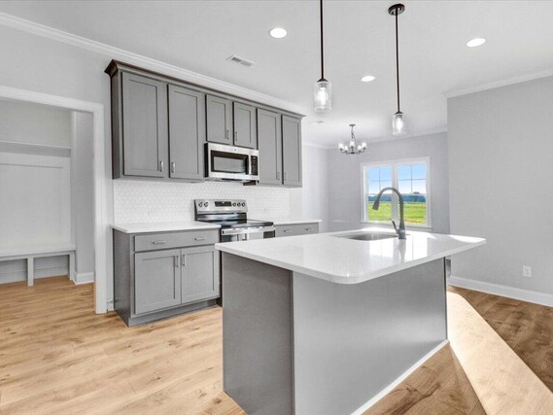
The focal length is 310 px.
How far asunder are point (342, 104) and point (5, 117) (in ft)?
15.9

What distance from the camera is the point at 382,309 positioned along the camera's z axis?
1841 millimetres

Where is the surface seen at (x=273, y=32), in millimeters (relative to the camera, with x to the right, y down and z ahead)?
(-29, -1554, 2724)

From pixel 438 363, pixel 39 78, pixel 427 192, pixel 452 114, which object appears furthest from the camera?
pixel 427 192

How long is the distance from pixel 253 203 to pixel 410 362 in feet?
9.40

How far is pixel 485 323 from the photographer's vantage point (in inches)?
114

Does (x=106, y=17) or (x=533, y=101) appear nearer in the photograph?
(x=106, y=17)

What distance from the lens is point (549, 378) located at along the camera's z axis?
79.0 inches

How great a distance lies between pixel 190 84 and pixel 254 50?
83cm

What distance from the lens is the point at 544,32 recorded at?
9.12 ft

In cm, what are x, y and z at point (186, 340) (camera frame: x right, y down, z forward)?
(-75, 109, 251)

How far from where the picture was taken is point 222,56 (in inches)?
125

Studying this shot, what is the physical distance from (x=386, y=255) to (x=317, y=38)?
88.8 inches

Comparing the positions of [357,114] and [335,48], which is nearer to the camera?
[335,48]

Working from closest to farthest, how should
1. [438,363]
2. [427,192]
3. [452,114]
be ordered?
[438,363] → [452,114] → [427,192]

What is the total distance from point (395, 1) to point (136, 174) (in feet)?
8.72

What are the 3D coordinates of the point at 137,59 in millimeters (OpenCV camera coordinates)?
(-1446, -1534, 3155)

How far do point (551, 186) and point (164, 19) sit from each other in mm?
4291

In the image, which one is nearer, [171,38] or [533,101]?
[171,38]

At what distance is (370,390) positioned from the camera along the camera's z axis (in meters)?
1.75

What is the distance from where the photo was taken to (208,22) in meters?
2.58

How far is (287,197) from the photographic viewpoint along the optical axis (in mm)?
4887

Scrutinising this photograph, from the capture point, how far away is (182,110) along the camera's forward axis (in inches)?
131
